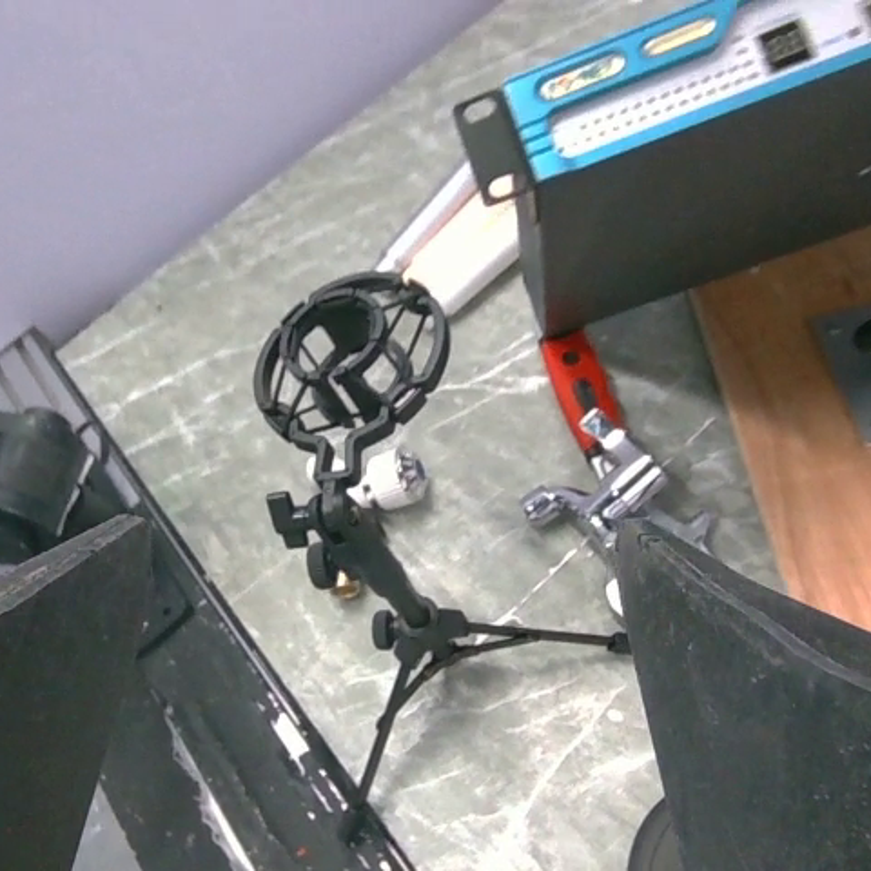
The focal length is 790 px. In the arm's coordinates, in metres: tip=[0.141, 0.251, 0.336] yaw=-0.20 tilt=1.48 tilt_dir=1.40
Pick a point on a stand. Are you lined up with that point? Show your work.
Stand: at (349, 385)
Going straight down, the gripper lands at: (596, 814)
Gap right in the picture ≈ -0.065 m
Gap up in the picture ≈ 0.146 m
Picture right, in the arm's axes = (cos(yaw), sin(yaw)) = (cos(-0.20), sin(-0.20)) = (0.980, -0.199)
Picture up, in the arm's axes = (-sin(yaw), cos(yaw)) = (0.199, 0.980)
Move = gap right * picture right + gap up * picture up = -0.065 * (0.980, -0.199) + 0.146 * (0.199, 0.980) = (-0.035, 0.156) m
Target = tip + move = (0.141, 0.251) + (-0.035, 0.156) = (0.106, 0.407) m
Length of the move = sqrt((-0.035)^2 + 0.156^2) = 0.160 m
Lined up (within 0.02 m)? 0.160 >= 0.02, so no
